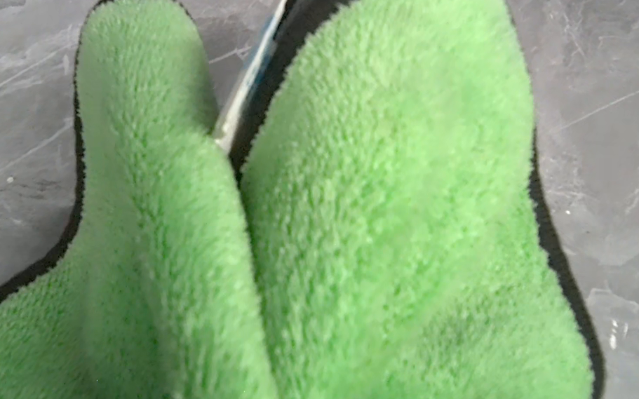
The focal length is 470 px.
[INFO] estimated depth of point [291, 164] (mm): 74
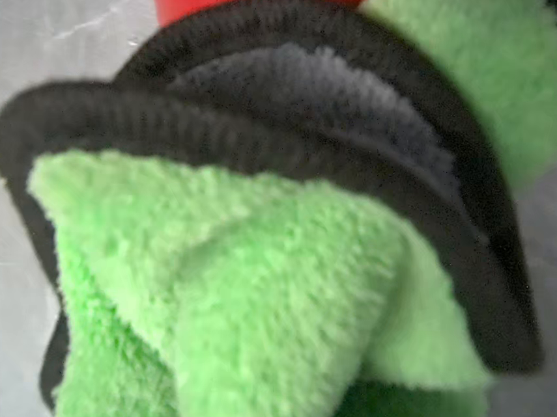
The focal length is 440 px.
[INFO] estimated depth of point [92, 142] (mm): 57
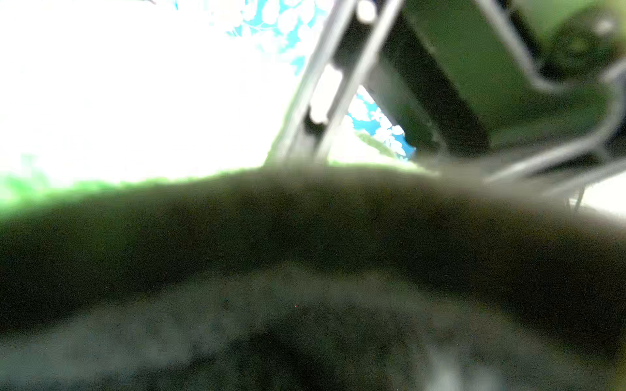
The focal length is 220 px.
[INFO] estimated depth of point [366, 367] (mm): 61
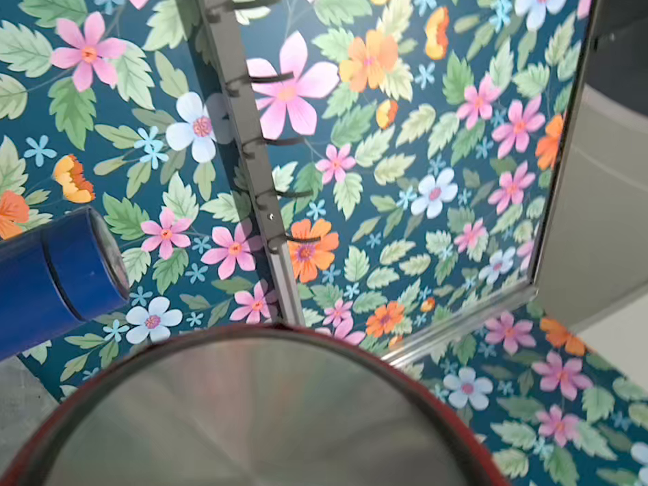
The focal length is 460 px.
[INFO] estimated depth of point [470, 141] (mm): 766
